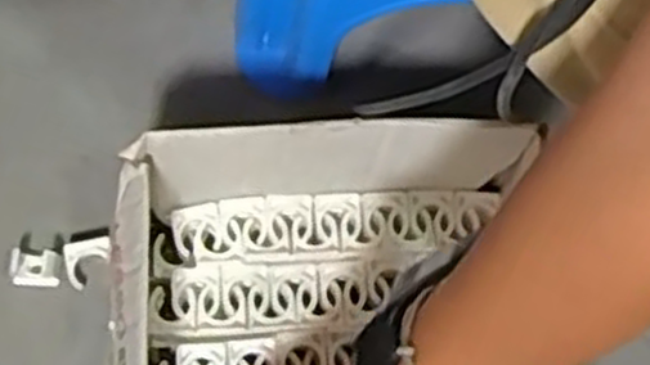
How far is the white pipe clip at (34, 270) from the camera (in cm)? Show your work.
Opposite edges: (8, 266), (59, 266)
Physical size: about 2.9 cm
Apparent size = 59 - 8 = 51 px
Focal length: about 1000 px
Depth = focal length * physical size / apparent size = 1000 * 2.9 / 51 = 56.9 cm
